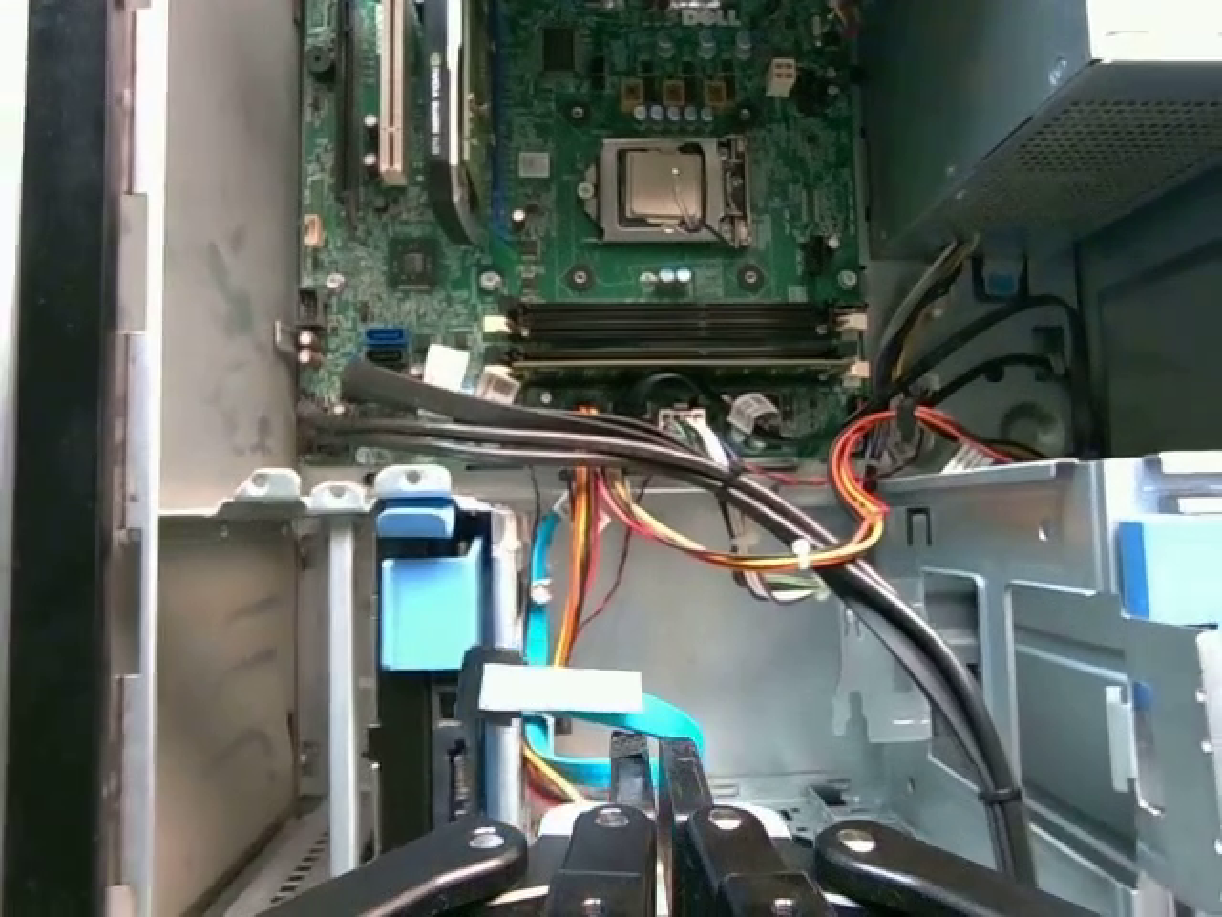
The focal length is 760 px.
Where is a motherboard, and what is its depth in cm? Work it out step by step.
Location: (575, 201)
Opposite edges: (302, 227), (856, 227)
Span in the image = 856 - 302 = 554 px
Physical span ≈ 24.7 cm
Distance from the camera = focal length * physical span / span in the image = 760 * 24.7 / 554 = 33.9 cm
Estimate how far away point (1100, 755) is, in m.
0.194
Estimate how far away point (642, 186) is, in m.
0.335
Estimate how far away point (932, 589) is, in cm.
28.2
